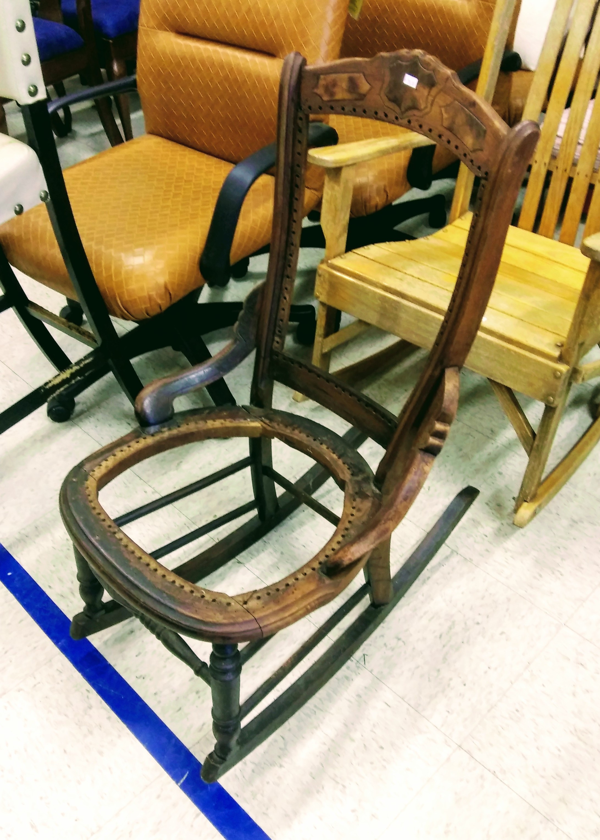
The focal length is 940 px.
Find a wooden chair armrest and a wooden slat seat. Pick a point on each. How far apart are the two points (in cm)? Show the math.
Wooden chair armrest: at (202, 372), depth ~ 143.1 cm
Wooden slat seat: at (429, 286), depth ~ 173.3 cm
Offset in the image plane ~ 42.5 cm
Depth offset = 173.3 - 143.1 = 30.2 cm
Total distance = sqrt(offset in the image plane**2 + depth offset**2) = sqrt(42.5**2 + 30.2**2) = 52.1 cm
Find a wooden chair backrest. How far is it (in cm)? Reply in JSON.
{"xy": [453, 130], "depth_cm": 120.9}
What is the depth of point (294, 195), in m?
1.400
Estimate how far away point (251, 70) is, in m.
1.876
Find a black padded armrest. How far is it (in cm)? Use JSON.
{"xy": [235, 202], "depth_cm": 165.3}
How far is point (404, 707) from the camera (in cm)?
155.7
